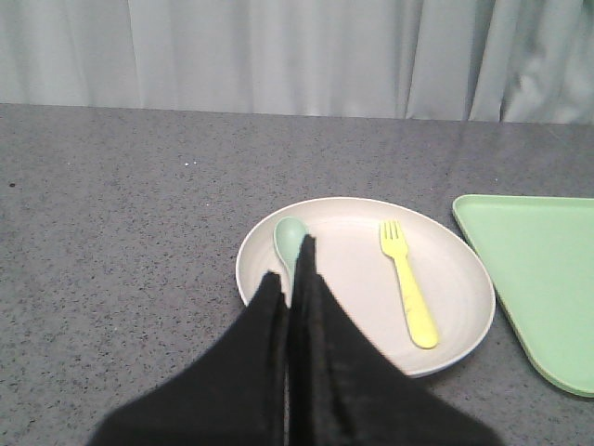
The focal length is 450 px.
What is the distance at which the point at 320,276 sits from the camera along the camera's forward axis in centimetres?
11.6

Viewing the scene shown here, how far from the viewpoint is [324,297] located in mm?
104

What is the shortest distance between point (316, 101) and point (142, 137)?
0.940 feet

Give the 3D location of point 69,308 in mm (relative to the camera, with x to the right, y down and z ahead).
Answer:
(-195, 90, 391)

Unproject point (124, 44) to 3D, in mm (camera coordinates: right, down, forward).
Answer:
(-263, -240, 698)

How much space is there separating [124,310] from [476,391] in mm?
289

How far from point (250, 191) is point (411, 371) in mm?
298

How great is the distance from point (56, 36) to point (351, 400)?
2.547 ft

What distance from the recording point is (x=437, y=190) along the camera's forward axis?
1.916 ft

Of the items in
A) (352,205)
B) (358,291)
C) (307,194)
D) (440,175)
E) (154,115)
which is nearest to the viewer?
(358,291)

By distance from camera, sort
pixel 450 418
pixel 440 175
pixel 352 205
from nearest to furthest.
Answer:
pixel 450 418, pixel 352 205, pixel 440 175

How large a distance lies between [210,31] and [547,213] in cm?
52.8

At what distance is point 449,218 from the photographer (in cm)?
53.1

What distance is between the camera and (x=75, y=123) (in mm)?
699

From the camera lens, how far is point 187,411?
6.0cm

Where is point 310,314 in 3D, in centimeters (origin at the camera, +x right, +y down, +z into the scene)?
(0.3, 2.4, 9.7)

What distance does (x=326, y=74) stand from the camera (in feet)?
2.44

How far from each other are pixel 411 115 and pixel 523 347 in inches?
19.38

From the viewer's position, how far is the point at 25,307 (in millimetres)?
390

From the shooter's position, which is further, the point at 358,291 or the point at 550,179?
the point at 550,179

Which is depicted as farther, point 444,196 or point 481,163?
point 481,163

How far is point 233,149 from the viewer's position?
654 millimetres
